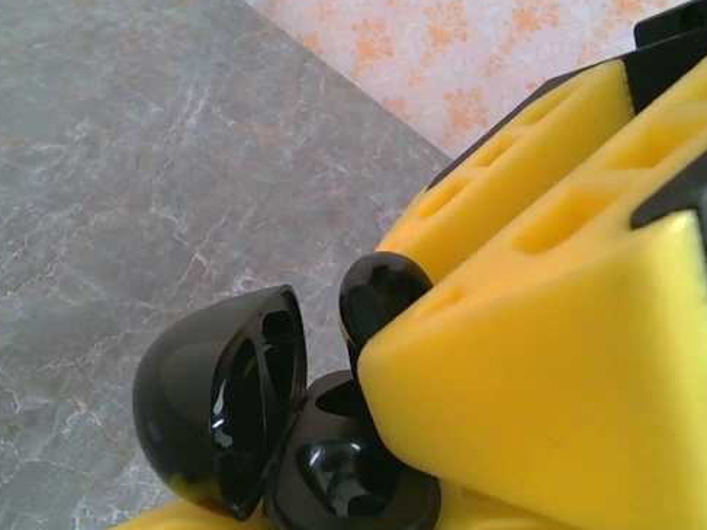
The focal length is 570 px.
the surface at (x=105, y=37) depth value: 483mm
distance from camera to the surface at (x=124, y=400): 264mm
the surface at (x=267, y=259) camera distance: 380mm
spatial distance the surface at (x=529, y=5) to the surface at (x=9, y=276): 542mm
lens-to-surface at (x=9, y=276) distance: 282mm
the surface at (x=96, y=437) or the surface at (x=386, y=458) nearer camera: the surface at (x=386, y=458)
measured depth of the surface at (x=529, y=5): 593mm
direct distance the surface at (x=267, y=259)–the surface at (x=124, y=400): 143mm
